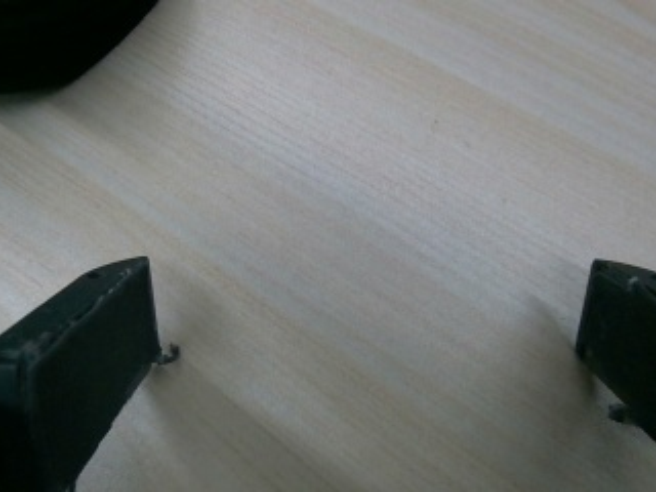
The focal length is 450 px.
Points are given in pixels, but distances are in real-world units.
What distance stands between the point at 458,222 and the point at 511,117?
3.6 cm

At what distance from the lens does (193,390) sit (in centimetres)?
9.9

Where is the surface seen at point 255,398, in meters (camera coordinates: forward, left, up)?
(0.098, 0.016, -0.034)

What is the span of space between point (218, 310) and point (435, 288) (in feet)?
0.169

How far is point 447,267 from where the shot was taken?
0.108 meters

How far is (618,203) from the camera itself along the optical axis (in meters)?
0.113

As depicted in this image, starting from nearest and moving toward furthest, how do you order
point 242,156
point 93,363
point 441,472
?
1. point 93,363
2. point 441,472
3. point 242,156

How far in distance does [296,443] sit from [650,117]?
0.126 meters

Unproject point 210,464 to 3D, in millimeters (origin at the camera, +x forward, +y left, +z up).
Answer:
(94, 25, -46)

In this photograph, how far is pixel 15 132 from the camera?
4.81 inches

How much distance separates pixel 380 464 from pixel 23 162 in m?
0.118

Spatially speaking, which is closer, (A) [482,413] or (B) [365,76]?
(A) [482,413]

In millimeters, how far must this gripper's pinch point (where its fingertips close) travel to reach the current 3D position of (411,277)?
13

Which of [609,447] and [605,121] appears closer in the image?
[609,447]

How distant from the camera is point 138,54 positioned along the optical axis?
130mm

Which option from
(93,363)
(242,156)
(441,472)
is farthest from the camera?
(242,156)

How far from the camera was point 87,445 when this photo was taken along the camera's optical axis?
0.219ft

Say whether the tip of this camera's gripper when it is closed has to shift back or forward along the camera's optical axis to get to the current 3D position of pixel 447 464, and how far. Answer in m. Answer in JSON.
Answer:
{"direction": "back", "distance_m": 0.019}

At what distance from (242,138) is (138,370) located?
0.066 meters

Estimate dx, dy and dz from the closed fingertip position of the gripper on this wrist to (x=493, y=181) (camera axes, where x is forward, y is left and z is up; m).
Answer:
(0.003, -0.034, 0.025)

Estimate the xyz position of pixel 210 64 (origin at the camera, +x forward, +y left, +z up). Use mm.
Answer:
(129, 34, 53)

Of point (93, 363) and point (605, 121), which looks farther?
point (605, 121)

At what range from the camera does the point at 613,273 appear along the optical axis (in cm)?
8.0

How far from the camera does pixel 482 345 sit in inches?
4.00

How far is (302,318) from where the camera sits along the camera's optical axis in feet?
0.341

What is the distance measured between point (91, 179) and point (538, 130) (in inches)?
4.74

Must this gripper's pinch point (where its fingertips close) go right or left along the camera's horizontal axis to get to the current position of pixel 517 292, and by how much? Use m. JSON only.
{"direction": "right", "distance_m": 0.036}
